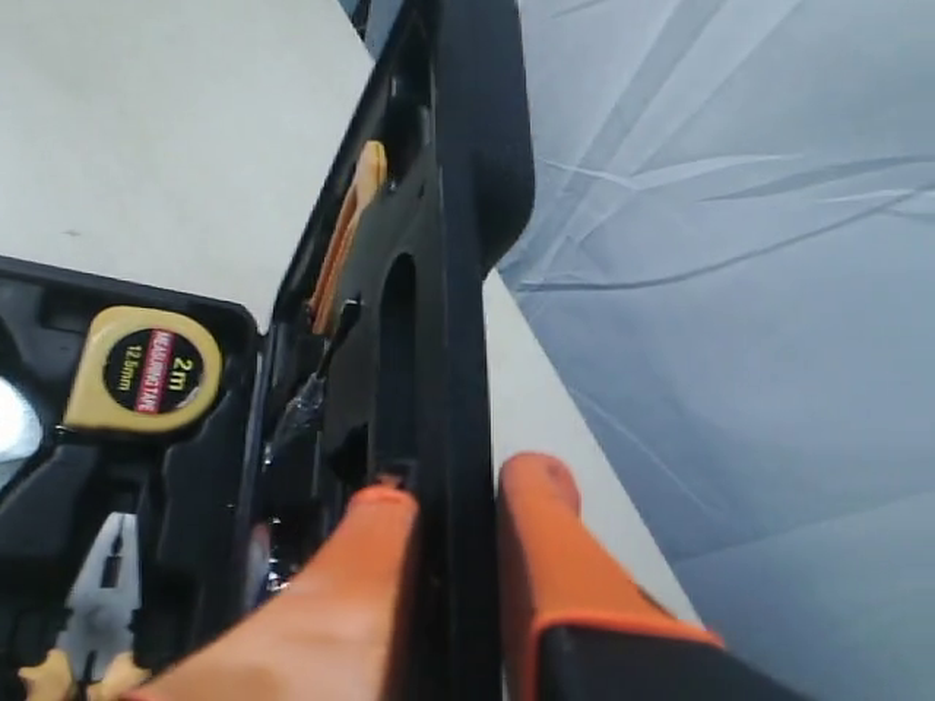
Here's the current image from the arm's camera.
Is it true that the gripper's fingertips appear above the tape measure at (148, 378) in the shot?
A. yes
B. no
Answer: B
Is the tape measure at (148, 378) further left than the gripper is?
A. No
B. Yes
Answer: B
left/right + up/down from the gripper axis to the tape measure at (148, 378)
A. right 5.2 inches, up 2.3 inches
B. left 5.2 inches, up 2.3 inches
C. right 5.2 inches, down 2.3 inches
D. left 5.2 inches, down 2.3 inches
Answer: D
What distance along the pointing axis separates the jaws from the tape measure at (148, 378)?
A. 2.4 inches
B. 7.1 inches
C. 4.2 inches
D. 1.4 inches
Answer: B
